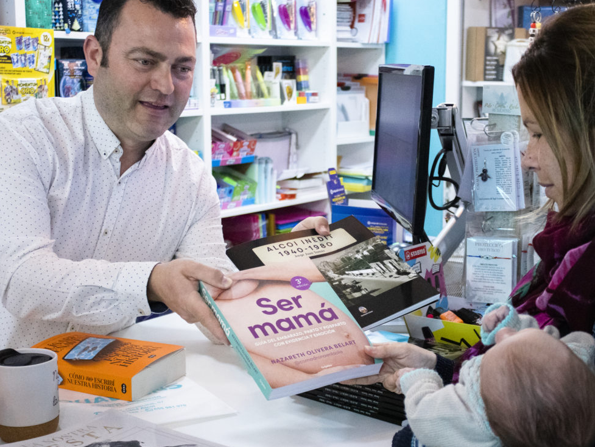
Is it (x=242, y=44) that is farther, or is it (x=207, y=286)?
(x=242, y=44)

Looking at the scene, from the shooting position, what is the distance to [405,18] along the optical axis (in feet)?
13.5

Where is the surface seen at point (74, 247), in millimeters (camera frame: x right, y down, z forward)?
(-588, 63, 1802)

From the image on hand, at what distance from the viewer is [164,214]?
191 centimetres

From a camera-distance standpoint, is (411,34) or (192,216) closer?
(192,216)

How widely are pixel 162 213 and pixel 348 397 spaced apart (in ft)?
3.14

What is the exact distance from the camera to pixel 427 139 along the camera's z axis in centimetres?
149

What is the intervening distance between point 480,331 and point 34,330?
3.81 feet

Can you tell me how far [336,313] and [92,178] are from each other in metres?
0.96

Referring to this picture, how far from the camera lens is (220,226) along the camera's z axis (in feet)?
6.45

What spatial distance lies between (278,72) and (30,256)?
2.57m

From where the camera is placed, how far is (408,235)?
11.7 feet

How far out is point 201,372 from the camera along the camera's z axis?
1.33m

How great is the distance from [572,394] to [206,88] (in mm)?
2842

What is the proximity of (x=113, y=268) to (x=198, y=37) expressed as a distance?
216 centimetres

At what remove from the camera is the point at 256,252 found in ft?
4.06

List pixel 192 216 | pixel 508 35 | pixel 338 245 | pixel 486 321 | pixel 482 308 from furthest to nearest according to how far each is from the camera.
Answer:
pixel 508 35, pixel 192 216, pixel 482 308, pixel 338 245, pixel 486 321

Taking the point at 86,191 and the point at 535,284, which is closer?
the point at 535,284

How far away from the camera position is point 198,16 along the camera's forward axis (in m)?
3.34

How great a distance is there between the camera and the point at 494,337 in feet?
3.41

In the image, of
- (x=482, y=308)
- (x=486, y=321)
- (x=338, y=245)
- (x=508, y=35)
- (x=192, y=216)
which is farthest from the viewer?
(x=508, y=35)

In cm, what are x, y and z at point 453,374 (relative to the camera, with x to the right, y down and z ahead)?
(28, 27, 119)

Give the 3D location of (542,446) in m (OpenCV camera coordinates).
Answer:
(0.29, 0.27, 0.80)
